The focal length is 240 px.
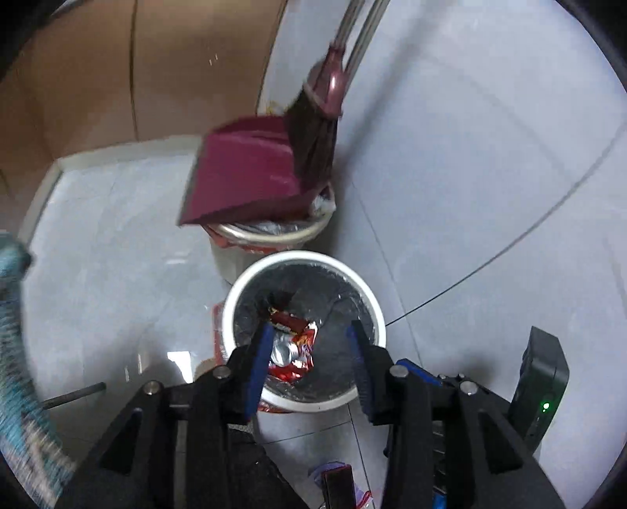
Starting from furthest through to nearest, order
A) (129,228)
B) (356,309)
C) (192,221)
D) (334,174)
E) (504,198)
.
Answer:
(129,228) > (334,174) > (356,309) > (192,221) > (504,198)

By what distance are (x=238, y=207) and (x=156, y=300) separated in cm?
38.8

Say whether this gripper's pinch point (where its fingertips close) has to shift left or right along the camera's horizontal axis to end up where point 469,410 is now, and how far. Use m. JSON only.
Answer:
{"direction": "right", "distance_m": 0.050}

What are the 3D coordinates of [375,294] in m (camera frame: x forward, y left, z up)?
(0.429, -0.119, -0.056)

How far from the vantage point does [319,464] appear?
17.22 inches

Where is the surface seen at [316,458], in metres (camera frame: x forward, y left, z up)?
(0.445, -0.015, -0.475)

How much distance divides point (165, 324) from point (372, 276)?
49.3 centimetres

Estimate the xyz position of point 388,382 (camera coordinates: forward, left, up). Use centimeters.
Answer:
(7.4, -2.7, -4.1)

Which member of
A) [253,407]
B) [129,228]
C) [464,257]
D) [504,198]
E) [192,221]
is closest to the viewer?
[253,407]

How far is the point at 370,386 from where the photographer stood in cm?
7.4

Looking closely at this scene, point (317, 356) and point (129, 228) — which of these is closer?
point (317, 356)

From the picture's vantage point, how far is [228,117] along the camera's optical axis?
0.708 metres

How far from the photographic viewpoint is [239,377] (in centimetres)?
7.7

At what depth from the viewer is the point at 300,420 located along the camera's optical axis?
48.9 centimetres

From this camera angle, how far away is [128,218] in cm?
59.9

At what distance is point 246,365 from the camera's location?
3.30 inches

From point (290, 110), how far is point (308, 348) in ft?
1.538

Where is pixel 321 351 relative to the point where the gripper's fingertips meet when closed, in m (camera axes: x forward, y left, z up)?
(0.321, -0.021, -0.136)

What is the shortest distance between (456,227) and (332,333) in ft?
1.064

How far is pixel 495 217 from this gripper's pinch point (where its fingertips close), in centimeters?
22.9

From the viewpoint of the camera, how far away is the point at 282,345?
44.4 cm

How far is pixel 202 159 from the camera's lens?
0.401 m

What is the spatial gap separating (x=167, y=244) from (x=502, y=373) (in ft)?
2.549

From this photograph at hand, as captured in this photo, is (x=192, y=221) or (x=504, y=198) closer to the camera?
(x=504, y=198)

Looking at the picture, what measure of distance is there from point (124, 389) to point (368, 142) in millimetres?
762

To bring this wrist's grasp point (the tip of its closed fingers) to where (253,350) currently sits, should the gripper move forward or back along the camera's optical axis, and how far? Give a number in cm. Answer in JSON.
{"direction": "back", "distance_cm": 3.7}
